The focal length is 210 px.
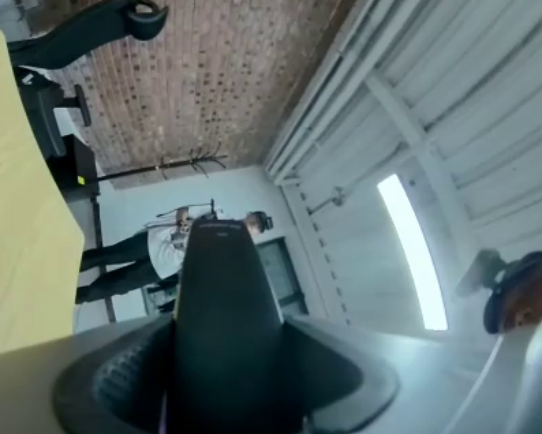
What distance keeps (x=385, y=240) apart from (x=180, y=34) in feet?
7.734

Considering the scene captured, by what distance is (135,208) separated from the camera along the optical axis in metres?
2.244

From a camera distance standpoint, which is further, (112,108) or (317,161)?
(317,161)

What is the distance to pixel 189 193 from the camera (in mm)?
2587

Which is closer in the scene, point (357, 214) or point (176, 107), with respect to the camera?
point (176, 107)

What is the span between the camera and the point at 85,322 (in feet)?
4.108

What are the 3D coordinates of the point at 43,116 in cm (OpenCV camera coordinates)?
(-65.8, -31.4, 34.5)

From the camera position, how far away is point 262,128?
7.522 feet

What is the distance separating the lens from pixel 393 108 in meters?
1.381

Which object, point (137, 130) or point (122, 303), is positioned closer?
point (137, 130)

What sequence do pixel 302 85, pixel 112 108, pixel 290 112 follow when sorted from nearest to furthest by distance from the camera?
pixel 112 108 → pixel 302 85 → pixel 290 112

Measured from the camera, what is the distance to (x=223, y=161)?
264.5 cm

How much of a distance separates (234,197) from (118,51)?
2.171 metres

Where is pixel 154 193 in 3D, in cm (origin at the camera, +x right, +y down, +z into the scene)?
(-150.2, -32.3, 240.2)

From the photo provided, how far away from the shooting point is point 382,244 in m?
2.014

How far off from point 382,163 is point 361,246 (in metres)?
0.927

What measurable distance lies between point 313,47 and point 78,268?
79.89 inches

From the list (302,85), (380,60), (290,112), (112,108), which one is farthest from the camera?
(290,112)

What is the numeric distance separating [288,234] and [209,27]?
2.534 metres

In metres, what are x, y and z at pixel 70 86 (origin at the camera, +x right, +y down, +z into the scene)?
(-1.265, -0.895, 0.816)

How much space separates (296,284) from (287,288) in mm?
169

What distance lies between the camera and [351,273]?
8.191 feet

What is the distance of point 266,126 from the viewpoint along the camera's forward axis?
2.268 metres
